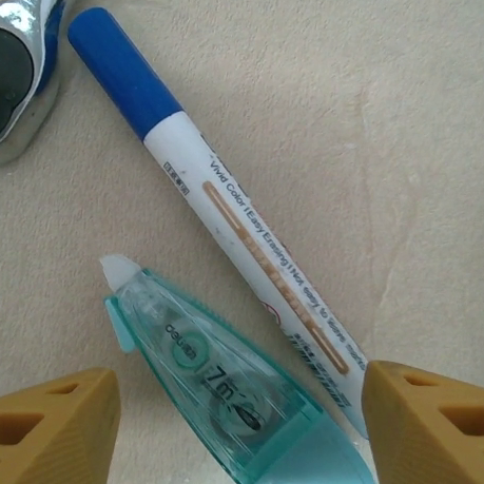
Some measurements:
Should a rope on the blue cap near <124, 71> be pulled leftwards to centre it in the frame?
no
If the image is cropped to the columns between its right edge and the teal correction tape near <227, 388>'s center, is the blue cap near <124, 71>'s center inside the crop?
no
